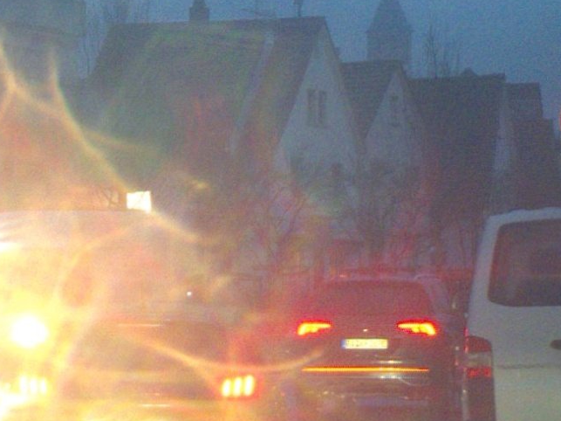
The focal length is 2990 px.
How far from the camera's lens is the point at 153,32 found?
48.9 meters

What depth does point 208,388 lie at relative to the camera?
17515 millimetres

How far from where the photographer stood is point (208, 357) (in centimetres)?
1759

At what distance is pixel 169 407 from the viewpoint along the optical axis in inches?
689

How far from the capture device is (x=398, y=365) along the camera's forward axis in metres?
33.7

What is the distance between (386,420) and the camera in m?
33.7

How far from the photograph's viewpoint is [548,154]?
117ft

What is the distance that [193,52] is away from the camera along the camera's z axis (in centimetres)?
4913

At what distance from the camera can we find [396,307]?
1334 inches
